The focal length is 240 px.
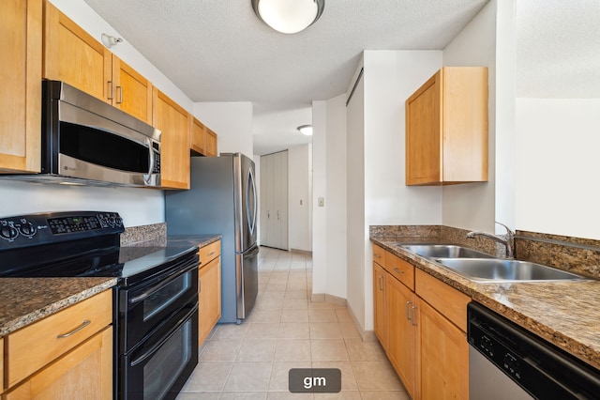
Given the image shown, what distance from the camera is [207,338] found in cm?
212

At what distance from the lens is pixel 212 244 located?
207cm

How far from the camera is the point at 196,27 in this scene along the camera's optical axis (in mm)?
1750

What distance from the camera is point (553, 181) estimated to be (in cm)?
177

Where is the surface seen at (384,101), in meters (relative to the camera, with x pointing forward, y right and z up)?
(2.05, 0.74, 0.85)

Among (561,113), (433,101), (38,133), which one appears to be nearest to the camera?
(38,133)

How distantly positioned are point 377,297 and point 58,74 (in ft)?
7.66

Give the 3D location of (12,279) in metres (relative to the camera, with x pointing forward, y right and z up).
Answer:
(0.91, -1.11, -0.31)

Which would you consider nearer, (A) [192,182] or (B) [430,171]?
(B) [430,171]

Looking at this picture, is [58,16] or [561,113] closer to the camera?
[58,16]

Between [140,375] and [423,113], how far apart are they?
2267 millimetres

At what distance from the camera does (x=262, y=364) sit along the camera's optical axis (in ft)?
5.77

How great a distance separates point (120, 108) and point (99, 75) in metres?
0.19

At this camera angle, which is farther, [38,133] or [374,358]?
[374,358]

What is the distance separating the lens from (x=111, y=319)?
0.95m

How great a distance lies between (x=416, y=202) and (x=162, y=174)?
6.86 ft

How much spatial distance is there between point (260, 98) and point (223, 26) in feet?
4.04

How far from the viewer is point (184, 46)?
197 centimetres

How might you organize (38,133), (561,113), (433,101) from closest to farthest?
(38,133) < (433,101) < (561,113)

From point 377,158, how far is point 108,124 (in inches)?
73.1

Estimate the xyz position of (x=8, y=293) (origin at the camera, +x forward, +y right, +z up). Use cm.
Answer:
(78, -96, -31)

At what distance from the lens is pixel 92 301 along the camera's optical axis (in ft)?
2.85

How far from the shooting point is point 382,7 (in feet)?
5.18
